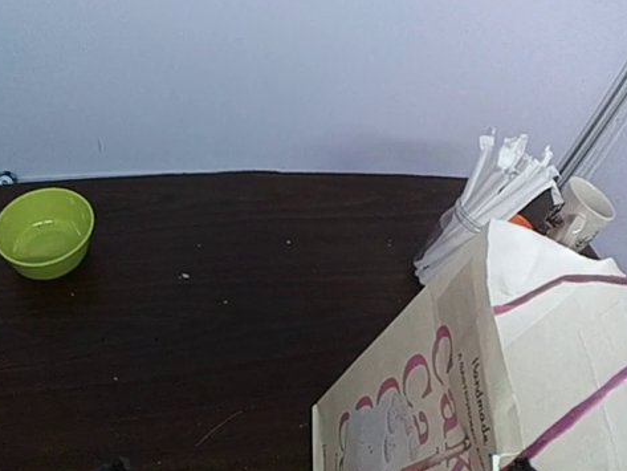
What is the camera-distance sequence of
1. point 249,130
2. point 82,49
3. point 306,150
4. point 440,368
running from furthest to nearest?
point 306,150 → point 249,130 → point 82,49 → point 440,368

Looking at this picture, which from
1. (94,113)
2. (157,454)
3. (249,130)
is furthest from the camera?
(249,130)

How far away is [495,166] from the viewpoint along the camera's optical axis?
410mm

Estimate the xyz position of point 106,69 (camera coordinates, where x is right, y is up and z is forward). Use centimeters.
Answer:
(-24.5, 20.1, 47.0)

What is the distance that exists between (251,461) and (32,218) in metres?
0.358

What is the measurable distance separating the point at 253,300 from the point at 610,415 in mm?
365

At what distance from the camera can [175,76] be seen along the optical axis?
1.668ft

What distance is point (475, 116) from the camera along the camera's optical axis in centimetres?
69.4

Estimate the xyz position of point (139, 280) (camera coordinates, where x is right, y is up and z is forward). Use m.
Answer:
(-0.189, -0.047, 0.458)

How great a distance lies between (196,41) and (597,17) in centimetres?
63.5

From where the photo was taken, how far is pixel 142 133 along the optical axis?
0.550 metres

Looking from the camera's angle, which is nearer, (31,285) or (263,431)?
(263,431)

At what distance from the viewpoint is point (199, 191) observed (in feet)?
1.887

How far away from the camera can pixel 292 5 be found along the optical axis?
1.590 ft

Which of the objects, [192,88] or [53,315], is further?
[192,88]

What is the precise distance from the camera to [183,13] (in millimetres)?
453

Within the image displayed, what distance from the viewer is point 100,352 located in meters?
0.389

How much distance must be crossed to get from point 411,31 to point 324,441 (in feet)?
1.667

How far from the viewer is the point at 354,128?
0.650m

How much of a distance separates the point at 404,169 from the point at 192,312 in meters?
0.449

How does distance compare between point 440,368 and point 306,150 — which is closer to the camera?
point 440,368

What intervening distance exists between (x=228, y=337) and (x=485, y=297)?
0.313 m

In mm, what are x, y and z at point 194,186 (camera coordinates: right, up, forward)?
(-159, 67, 580)
